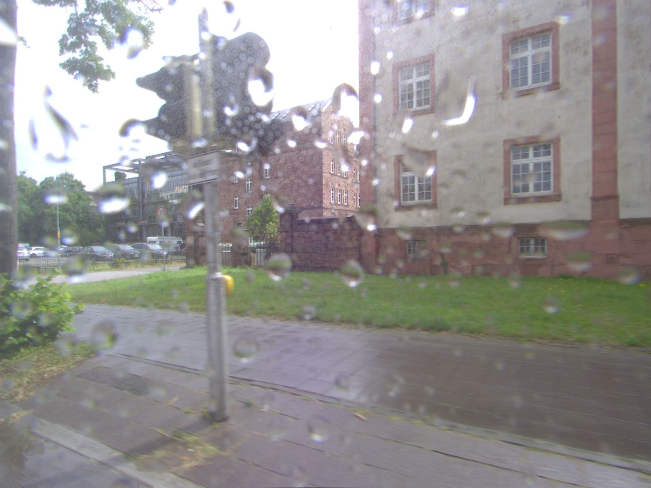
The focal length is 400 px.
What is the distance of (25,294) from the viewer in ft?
17.8

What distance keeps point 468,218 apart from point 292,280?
21.5 feet

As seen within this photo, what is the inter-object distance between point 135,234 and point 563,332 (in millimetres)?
78215

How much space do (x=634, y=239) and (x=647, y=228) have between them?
39cm

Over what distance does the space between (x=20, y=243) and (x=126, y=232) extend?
257 ft

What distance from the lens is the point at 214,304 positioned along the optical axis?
8.41 meters

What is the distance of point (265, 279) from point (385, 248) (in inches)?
203

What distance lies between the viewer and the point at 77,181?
76.8 m

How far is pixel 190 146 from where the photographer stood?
10.0 ft

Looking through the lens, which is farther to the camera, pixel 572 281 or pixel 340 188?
pixel 340 188

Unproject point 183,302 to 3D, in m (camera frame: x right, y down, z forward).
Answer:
(-3.22, 1.27, 8.90)

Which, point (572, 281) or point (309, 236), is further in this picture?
point (309, 236)

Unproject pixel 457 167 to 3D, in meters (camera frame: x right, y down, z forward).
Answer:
(4.59, -2.55, 14.15)

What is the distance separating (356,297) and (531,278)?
575 centimetres

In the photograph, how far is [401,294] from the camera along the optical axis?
28.6ft

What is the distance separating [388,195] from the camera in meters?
15.4

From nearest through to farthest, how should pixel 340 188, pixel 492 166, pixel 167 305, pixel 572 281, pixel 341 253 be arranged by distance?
1. pixel 167 305
2. pixel 572 281
3. pixel 492 166
4. pixel 341 253
5. pixel 340 188

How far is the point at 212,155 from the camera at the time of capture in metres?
3.22

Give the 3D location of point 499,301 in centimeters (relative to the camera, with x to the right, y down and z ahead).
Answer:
(321, 103, 752)

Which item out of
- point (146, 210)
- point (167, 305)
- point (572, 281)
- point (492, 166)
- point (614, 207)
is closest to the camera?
point (167, 305)

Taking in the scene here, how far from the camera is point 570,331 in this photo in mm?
5327

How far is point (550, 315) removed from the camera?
5.97 metres

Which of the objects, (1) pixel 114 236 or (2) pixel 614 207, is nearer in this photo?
(2) pixel 614 207
